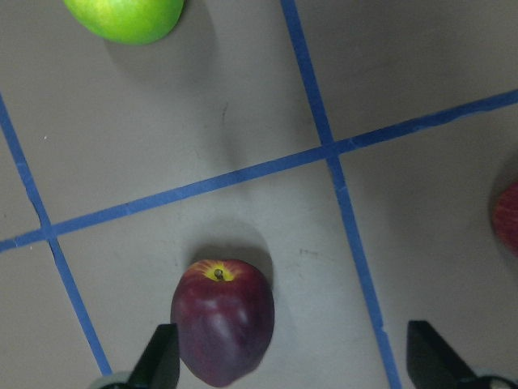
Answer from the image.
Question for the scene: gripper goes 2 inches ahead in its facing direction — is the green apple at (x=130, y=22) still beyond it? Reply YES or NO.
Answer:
YES.
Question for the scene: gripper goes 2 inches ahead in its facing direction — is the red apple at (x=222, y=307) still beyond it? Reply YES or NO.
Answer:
YES.
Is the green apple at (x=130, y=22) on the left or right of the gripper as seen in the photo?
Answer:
Left.
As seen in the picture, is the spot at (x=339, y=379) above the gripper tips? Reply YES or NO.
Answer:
NO.
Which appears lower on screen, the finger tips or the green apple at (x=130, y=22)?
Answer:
The finger tips.
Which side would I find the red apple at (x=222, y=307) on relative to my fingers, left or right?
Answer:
Left.
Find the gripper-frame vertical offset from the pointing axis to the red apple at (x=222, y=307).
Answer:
Down: 0.9 inches.
